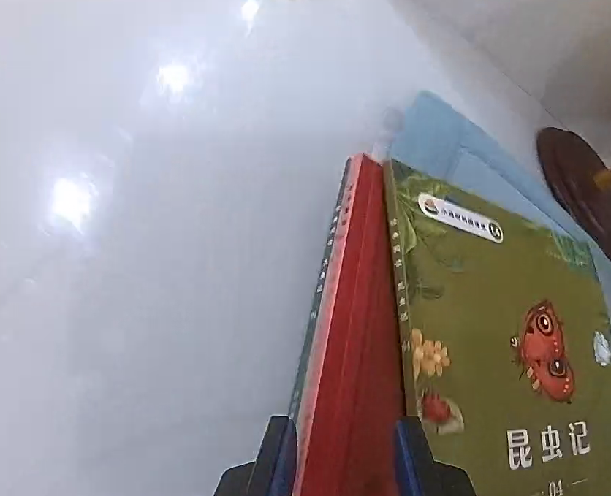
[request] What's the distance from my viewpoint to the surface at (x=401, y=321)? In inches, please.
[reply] around 6.0 inches
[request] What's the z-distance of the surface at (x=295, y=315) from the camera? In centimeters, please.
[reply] around 16.7 centimeters
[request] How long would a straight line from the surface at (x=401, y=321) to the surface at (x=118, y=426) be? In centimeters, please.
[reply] around 10.1 centimeters
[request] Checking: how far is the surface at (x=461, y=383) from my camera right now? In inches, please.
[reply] around 5.7 inches
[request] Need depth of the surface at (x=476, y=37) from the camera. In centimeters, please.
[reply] around 37.4 centimeters
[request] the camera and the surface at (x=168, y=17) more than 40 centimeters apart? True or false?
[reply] false
